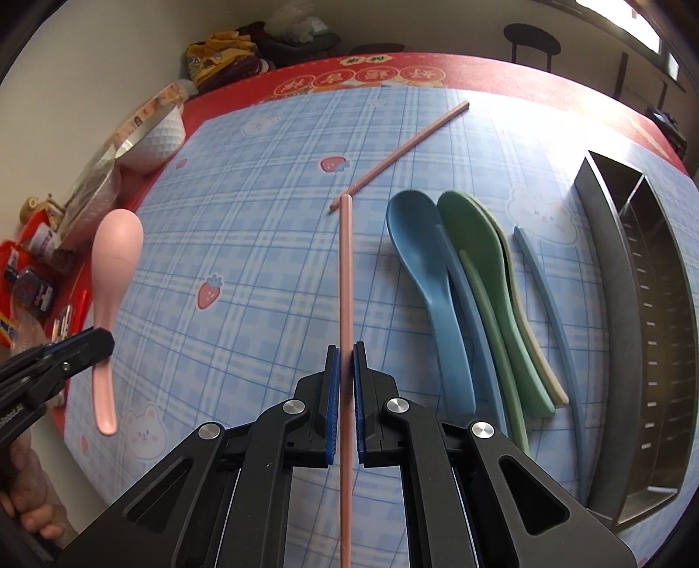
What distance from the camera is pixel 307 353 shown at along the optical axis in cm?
16.1

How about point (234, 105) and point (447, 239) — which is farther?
point (234, 105)

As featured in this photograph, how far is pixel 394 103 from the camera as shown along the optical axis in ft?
0.87

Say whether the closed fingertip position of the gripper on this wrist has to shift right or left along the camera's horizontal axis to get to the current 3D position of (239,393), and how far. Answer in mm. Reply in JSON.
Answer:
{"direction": "left", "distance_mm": 70}

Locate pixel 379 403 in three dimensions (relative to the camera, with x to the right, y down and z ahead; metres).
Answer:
(0.011, 0.037, 0.083)

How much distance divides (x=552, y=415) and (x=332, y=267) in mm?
173

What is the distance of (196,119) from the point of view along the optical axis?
0.41 metres

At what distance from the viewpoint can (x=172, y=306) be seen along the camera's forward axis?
20.3 centimetres

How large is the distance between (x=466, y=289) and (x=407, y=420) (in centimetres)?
9.0

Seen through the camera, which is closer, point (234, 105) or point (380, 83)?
point (380, 83)

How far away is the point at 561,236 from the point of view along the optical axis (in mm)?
152

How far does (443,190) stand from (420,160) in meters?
0.04

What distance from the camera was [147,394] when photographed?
0.17 m

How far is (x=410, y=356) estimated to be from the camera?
0.15m

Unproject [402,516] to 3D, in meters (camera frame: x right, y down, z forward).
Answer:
(0.032, 0.124, 0.107)

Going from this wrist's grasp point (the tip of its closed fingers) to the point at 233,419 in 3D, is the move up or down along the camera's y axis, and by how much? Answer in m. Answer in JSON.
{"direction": "down", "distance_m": 0.048}

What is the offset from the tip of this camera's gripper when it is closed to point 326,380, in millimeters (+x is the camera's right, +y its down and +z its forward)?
(-8, -4, -35)

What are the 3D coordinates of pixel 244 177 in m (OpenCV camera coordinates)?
(-0.107, -0.121, 0.257)

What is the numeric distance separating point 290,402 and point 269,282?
0.12 m

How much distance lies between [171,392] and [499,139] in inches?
14.71

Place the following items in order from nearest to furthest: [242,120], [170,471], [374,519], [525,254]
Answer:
1. [170,471]
2. [374,519]
3. [525,254]
4. [242,120]

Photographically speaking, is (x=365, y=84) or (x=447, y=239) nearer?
(x=447, y=239)

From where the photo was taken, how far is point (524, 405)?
0.11 m

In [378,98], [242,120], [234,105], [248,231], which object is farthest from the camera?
[234,105]

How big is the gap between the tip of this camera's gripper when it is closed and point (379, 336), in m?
0.03

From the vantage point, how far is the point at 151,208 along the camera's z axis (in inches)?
11.54

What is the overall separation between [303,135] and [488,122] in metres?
0.21
